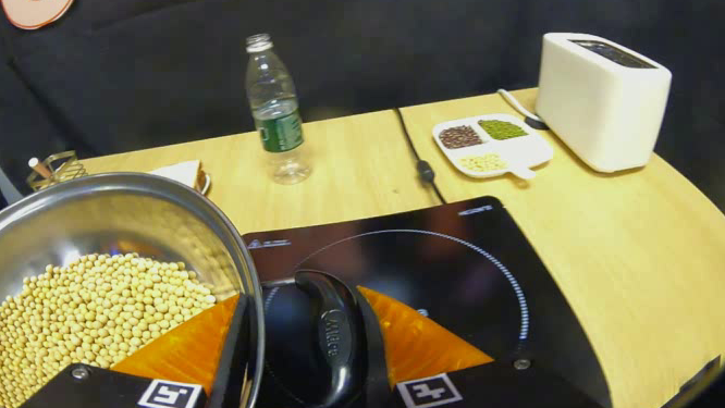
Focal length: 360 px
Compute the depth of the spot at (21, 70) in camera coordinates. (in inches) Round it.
17 inches
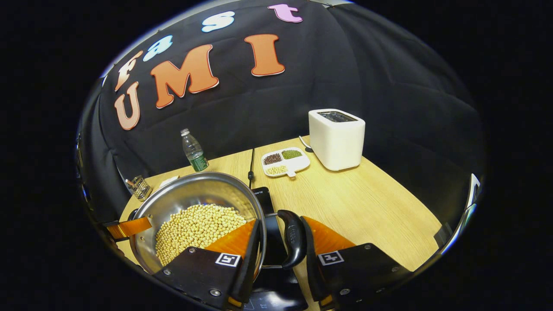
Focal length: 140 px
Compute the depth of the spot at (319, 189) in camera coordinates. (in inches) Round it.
13 inches
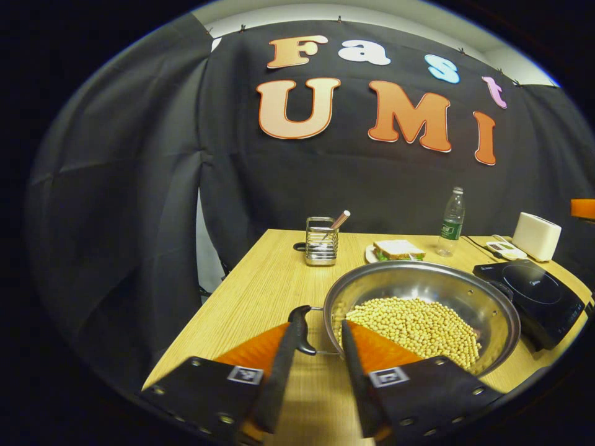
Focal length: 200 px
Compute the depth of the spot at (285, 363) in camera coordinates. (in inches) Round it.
3 inches
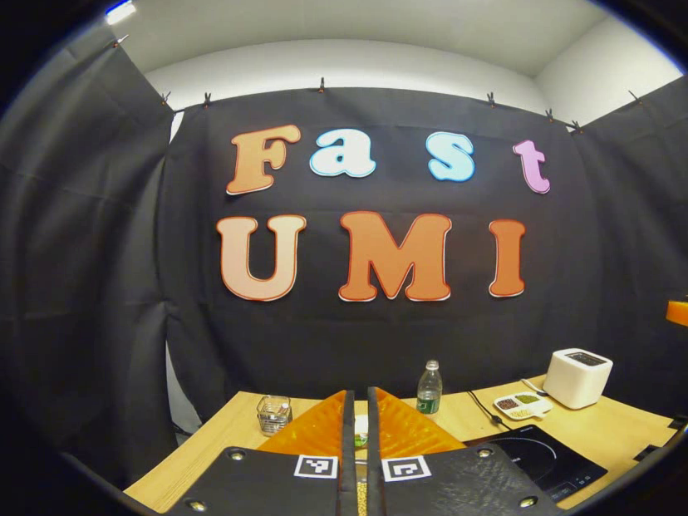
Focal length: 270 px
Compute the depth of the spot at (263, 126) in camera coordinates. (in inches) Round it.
33 inches
